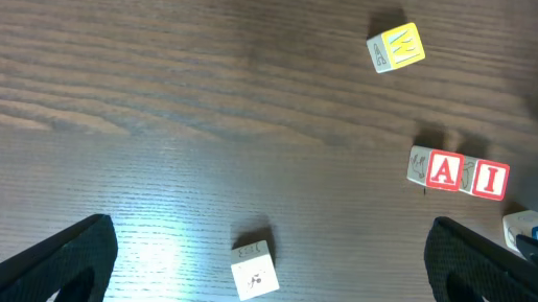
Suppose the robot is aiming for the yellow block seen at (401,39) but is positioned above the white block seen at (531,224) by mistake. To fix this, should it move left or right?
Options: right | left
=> left
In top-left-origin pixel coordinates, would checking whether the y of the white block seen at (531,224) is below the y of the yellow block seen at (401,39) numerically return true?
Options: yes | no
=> no
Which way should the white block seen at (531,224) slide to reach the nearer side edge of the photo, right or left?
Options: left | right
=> right
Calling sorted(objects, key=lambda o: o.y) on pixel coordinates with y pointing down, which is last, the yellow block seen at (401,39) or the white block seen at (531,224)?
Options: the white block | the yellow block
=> the white block
